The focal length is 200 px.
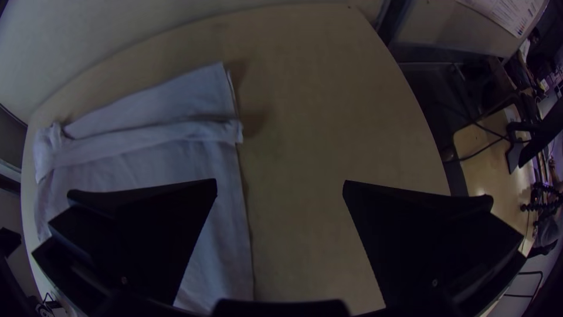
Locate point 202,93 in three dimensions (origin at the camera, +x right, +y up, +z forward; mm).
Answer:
(-118, 61, 285)

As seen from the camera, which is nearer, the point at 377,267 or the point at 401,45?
the point at 377,267

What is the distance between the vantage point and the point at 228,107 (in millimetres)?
277

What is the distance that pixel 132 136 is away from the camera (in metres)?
0.25

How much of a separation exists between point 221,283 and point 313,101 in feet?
0.90

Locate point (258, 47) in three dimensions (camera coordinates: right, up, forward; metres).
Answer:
(-0.037, 0.149, 0.323)

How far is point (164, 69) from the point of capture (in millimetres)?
308

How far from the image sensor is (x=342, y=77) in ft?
0.98

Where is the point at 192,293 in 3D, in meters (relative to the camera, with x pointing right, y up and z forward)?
(-0.115, -0.208, 0.182)

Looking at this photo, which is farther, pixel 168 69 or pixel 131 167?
pixel 168 69

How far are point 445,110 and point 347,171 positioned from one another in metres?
1.70

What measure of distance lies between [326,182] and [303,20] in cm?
30.6

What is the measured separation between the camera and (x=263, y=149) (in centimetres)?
25.7

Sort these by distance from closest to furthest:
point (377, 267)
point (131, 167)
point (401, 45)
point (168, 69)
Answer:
point (377, 267), point (131, 167), point (168, 69), point (401, 45)

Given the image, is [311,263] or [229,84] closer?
[311,263]

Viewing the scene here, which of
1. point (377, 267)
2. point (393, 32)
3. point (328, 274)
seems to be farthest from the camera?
point (393, 32)

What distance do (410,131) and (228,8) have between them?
16.71 inches

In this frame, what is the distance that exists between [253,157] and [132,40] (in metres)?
0.42

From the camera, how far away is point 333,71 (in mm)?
304

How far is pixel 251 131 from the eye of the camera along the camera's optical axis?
0.27m

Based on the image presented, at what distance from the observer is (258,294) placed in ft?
0.62

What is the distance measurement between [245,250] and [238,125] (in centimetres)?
15.6

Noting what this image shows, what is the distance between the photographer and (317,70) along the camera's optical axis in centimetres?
30.4
